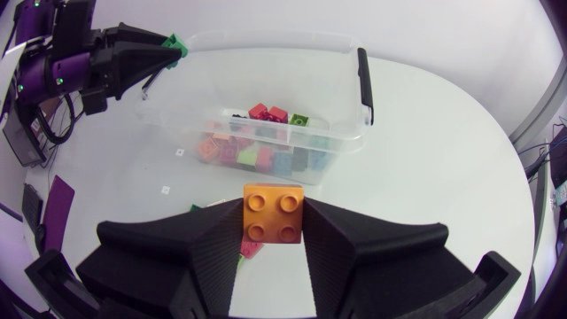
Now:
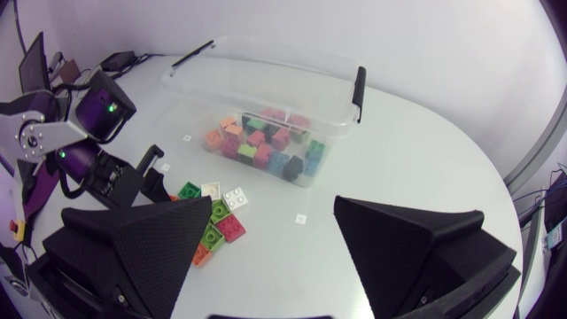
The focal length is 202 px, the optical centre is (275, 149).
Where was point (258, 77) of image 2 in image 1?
[241, 72]
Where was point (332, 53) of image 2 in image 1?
[322, 33]
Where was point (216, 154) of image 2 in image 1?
[214, 165]
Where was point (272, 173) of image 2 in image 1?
[278, 175]
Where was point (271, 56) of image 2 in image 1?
[252, 46]
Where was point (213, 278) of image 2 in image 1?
[242, 296]
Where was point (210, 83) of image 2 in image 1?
[190, 91]
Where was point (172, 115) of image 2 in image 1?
[159, 129]
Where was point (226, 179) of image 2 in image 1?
[231, 193]
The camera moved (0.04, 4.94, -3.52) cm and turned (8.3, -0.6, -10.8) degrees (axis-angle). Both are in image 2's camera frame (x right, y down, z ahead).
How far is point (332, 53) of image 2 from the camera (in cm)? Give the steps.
Same point in image 1: (322, 33)
Lens distortion: too large to triangulate
Estimated depth ≈ 30.4 cm
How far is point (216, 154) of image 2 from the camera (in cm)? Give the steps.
Same point in image 1: (214, 165)
Lens distortion: small
With the camera's turn undone = (214, 165) rotated by (-8.3, 0.6, 10.8) degrees = (210, 183)
Parallax in y = 183 - 154 = 29 px
Pixels from centre = 183 - 149 = 34 px
Depth = (focal length · move down - pixels from centre · move ahead) / parallax = (202 · 4.94 - 34 · (-3.52)) / 29 = (997.88 - (-119.68)) / 29 = 1117.56 / 29 = 38.5 cm
